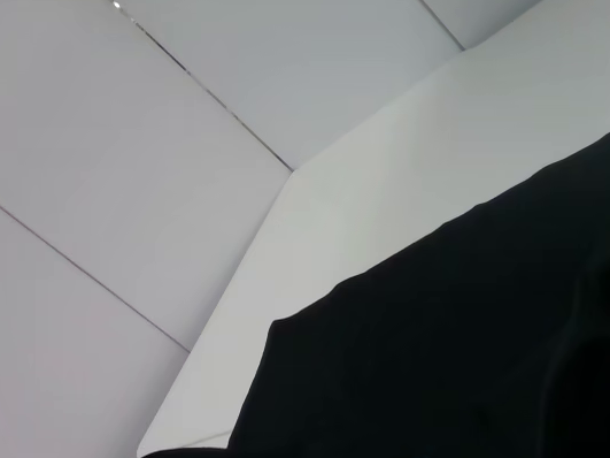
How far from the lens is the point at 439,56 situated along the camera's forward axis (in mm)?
1009

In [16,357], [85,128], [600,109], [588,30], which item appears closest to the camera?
[600,109]

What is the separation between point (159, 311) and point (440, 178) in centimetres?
49.0

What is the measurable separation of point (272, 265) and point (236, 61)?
1.121 feet

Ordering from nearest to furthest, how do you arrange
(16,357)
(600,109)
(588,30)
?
(600,109)
(588,30)
(16,357)

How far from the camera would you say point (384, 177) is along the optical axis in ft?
2.897

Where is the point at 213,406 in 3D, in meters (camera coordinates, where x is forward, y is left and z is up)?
(0.803, 0.105, -0.204)

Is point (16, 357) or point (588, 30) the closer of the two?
point (588, 30)

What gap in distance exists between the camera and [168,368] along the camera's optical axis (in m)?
1.012

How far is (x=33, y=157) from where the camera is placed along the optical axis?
3.203 ft

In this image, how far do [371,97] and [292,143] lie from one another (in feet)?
0.574

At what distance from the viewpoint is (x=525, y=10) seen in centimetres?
92.3

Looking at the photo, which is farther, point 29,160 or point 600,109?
point 29,160

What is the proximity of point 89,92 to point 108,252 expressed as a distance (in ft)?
0.791

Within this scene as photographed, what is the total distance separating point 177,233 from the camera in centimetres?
108.0

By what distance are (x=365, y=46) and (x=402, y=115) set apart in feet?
0.397

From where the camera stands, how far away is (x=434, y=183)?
2.468 ft

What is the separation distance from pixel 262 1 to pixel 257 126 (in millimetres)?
226

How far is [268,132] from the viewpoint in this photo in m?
1.188

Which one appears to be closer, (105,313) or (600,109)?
(600,109)

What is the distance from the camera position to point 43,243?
955 millimetres

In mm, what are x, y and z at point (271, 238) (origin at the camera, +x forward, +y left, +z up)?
(1079, 52, -15)

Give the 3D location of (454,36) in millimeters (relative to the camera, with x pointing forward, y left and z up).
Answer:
(980, -211, 271)
